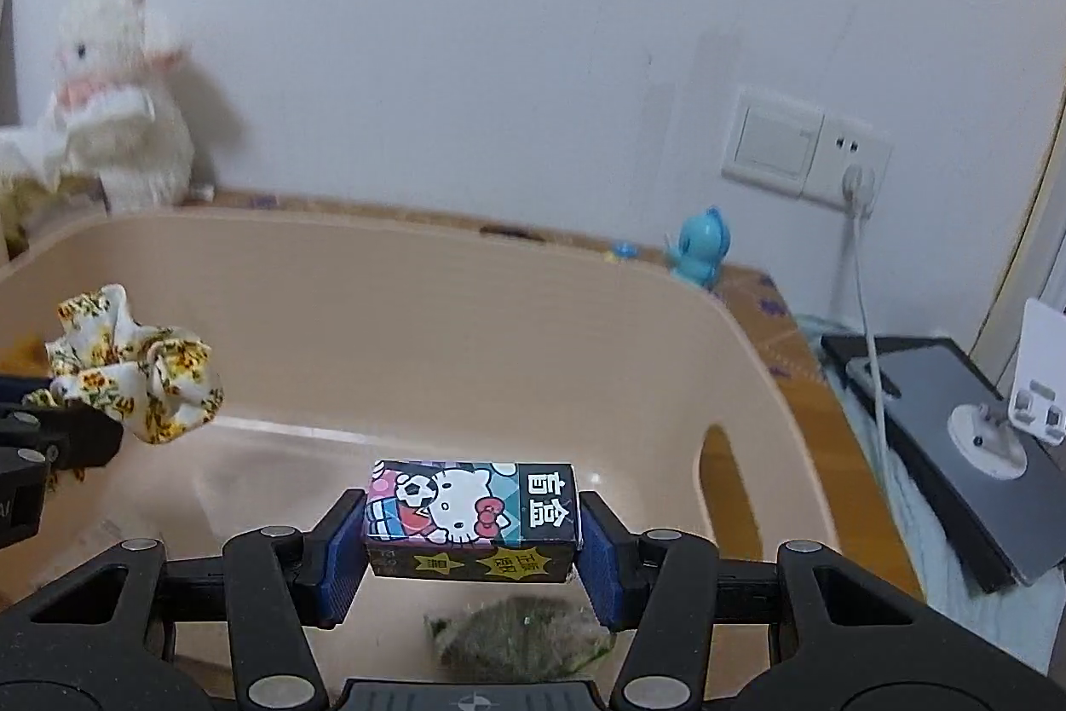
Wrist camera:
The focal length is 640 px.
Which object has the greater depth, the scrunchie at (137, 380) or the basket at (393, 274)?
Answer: The basket
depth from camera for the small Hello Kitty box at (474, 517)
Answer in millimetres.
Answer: About 127mm
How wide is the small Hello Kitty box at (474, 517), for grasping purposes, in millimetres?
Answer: About 26mm
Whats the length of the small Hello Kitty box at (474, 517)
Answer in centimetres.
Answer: About 4.3cm
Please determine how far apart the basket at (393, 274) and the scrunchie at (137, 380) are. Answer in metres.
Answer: About 0.130m
